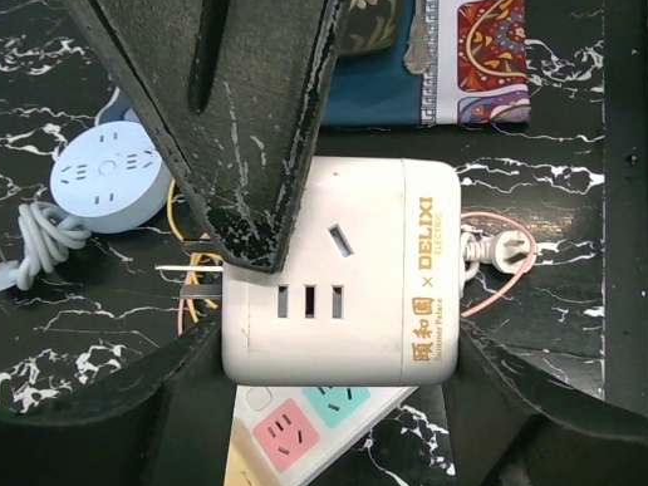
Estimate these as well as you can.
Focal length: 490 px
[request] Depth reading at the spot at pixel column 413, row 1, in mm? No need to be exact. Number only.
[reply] 468
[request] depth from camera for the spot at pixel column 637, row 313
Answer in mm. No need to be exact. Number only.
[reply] 324
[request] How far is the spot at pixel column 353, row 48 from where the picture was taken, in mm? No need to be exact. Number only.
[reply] 441
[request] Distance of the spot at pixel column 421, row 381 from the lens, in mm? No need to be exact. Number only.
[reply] 116
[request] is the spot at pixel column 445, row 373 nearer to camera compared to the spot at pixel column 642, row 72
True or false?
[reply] True.
